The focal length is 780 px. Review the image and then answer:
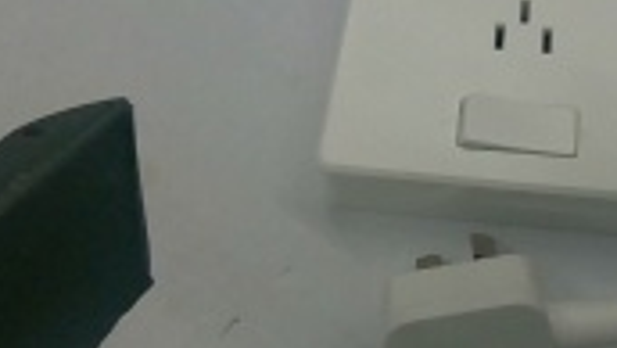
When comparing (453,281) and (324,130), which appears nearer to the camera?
(453,281)

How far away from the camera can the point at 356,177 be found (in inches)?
7.68

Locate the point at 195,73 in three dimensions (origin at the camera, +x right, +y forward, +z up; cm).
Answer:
(-3.3, 24.0, 3.0)

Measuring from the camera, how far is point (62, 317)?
0.271 feet

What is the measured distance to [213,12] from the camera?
24.8cm

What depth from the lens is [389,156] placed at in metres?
0.193

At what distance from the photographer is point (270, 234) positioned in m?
0.216

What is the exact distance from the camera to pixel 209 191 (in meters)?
0.223

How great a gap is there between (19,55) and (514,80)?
0.492 ft

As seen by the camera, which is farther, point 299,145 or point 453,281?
point 299,145

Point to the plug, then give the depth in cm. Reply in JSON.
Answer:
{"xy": [475, 339], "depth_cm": 16.5}

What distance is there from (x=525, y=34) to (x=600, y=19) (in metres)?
0.021

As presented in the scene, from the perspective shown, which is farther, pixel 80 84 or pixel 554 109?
pixel 80 84

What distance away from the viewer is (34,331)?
79 millimetres

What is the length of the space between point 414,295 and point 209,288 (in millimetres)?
64

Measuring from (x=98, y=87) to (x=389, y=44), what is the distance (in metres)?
0.090

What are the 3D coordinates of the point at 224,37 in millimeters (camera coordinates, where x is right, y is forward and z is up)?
(-25, 243, 42)

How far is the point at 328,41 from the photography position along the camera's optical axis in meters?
0.237
